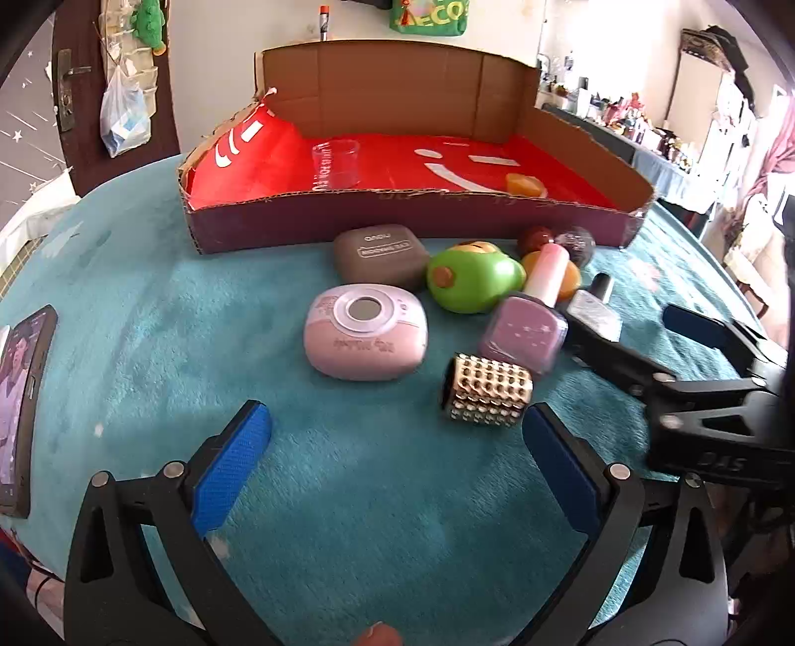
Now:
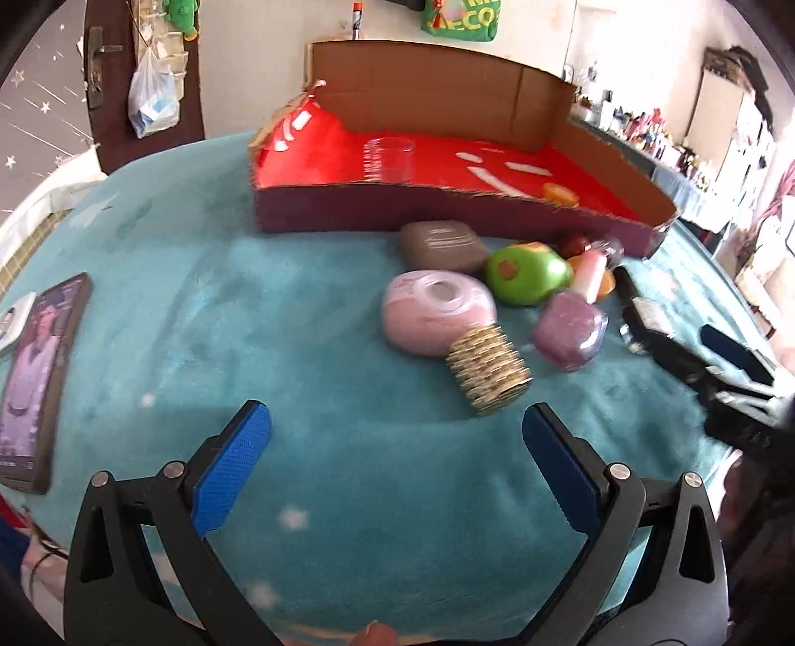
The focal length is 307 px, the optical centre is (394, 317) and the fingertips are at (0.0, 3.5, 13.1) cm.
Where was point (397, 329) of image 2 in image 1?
[316, 353]
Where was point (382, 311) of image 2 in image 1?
[304, 333]
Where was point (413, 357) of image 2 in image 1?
[336, 382]
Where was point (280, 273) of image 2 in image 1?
[213, 297]
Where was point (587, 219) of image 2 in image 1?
[548, 209]
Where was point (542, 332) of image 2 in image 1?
[488, 343]
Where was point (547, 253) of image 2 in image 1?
[494, 252]
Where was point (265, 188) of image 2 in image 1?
[195, 210]
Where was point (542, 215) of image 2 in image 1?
[496, 209]
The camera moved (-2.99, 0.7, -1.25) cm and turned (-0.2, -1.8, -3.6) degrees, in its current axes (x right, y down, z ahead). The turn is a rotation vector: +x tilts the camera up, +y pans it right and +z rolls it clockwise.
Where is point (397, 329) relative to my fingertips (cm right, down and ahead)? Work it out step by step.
In image 1: (316, 353)
Lens distortion: small
Corrected for the turn = (316, 353) rotated by (0.2, 1.8, 3.6) degrees = (324, 347)
Disparity in x = 324 - 397 = -73 px
Pixels from centre = 324 - 394 = -70 px
Depth = (focal length * move right - pixels from centre * move ahead) / disparity = (307 * (-2.99) - (-70) * (-1.25)) / (-73) = (-917.93 - 87.5) / (-73) = -1005.43 / (-73) = 13.8 cm
Right of the camera = (x - centre x) * depth / focal length = (397 - 394) * 13.8 / 307 = 0.1 cm
Down from the camera = (y - centre y) * depth / focal length = (329 - 317) * 13.8 / 307 = 0.5 cm
From the fingertips = (right, down, depth) - fingertips = (0.1, 0.5, 13.8) - (0.0, 3.5, 13.1) = (0.1, -3.0, 0.7) cm
Is that point where the fingertips would close? no
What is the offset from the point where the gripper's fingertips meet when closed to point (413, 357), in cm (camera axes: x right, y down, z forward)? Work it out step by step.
In image 1: (336, 382)
Lens distortion: small
Corrected for the turn = (336, 382) rotated by (0.2, 1.8, 3.6) degrees = (342, 377)
Disparity in x = 342 - 413 = -71 px
Pixels from centre = 342 - 394 = -52 px
Depth = (focal length * move right - pixels from centre * move ahead) / disparity = (307 * (-2.99) - (-52) * (-1.25)) / (-71) = (-917.93 - 65) / (-71) = -982.93 / (-71) = 13.8 cm
Right of the camera = (x - centre x) * depth / focal length = (413 - 394) * 13.8 / 307 = 0.9 cm
Down from the camera = (y - centre y) * depth / focal length = (357 - 317) * 13.8 / 307 = 1.8 cm
From the fingertips = (right, down, depth) - fingertips = (0.9, 1.8, 13.8) - (0.0, 3.5, 13.1) = (0.9, -1.7, 0.7) cm
Is that point where the fingertips would close? maybe
